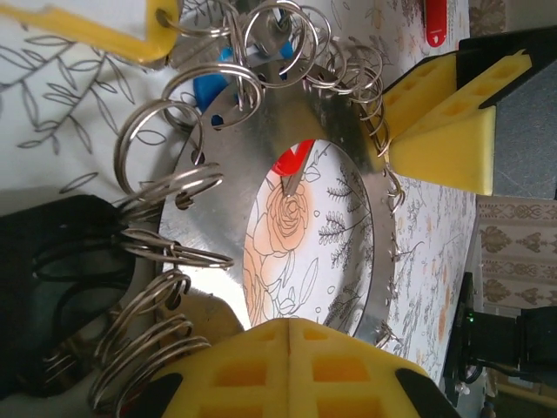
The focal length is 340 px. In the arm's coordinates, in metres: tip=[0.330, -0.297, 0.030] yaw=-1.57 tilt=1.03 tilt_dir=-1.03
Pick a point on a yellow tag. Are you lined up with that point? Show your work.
Yellow tag: pixel (123, 28)
Spot straight below the gripper: (248, 324)
Error right in the image: about -0.039 m
Error up in the image: about 0.073 m
Image right, in the arm's axes = (cos(yaw), sin(yaw)) = (cos(-1.57), sin(-1.57)) = (0.001, -1.000)
Image up, in the arm's axes = (-sin(yaw), cos(yaw)) = (1.000, 0.001)
Move = error right * image right + error up * image up = -0.039 * (0.001, -1.000) + 0.073 * (1.000, 0.001) = (0.073, 0.039) m
Target = tip + move = (0.330, -0.297) + (0.073, 0.039) = (0.403, -0.258) m
Distance to move = sqrt(0.073^2 + 0.039^2) = 0.083 m
Lined up (within 0.02 m)? 0.083 >= 0.02, so no
